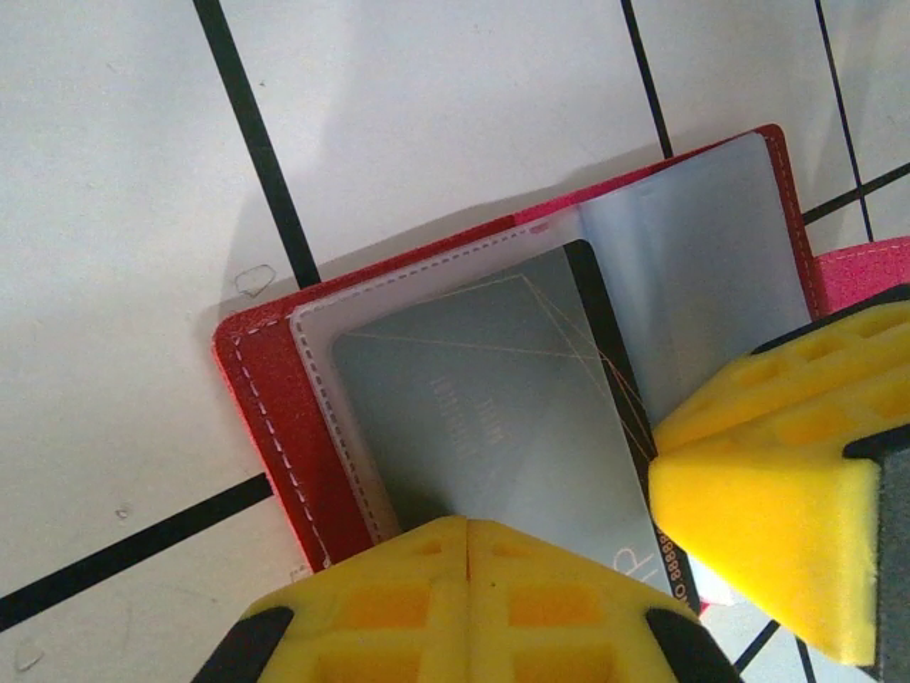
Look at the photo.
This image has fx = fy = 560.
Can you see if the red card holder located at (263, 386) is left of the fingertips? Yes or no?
yes

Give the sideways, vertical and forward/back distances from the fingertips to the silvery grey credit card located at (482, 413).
Move 4mm right, 18mm up and 14mm forward.

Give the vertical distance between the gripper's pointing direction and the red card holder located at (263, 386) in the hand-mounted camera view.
30mm up relative to the gripper axis.

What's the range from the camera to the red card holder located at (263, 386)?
83mm.

